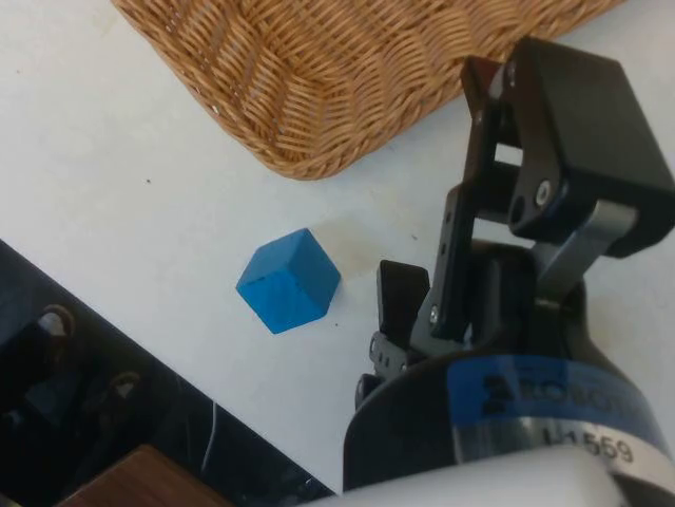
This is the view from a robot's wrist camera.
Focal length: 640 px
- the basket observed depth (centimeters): 39.2
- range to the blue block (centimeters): 44.2
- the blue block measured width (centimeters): 6.8
